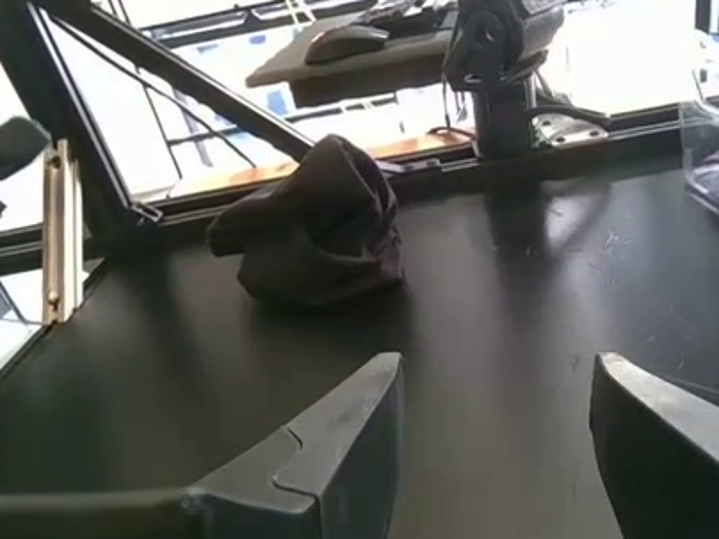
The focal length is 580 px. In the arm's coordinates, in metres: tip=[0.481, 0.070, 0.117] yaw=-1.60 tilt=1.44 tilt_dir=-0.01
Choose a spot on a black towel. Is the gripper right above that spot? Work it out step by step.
Black towel: pixel (314, 223)
Where the gripper would land: below the image
Error right in the image ≈ -0.102 m
Error up in the image ≈ 0.242 m
Image right, in the arm's axes = (cos(yaw), sin(yaw)) = (cos(-1.60), sin(-1.60)) = (-0.029, -1.000)
Image up, in the arm's axes = (-sin(yaw), cos(yaw)) = (1.000, -0.029)
Move = error right · image right + error up · image up = -0.102 · (-0.029, -1.000) + 0.242 · (1.000, -0.029) = (0.245, 0.095) m
Target = tip + move = (0.481, 0.070) + (0.245, 0.095) = (0.726, 0.165) m
Distance to move = √(0.245² + 0.095²) = 0.263 m
Lined up (within 0.02 m)? 0.263 ≥ 0.02, so no
